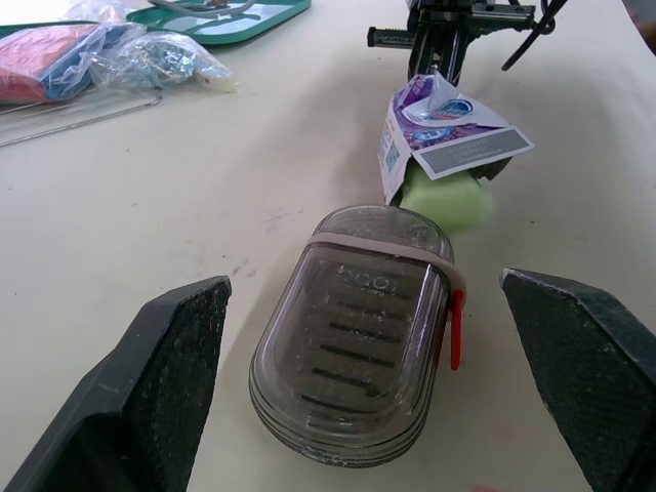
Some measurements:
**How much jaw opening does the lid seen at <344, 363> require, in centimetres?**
I'd estimate 6.2 centimetres.

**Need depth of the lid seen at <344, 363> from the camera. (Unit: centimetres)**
Depth: 13.6 centimetres.

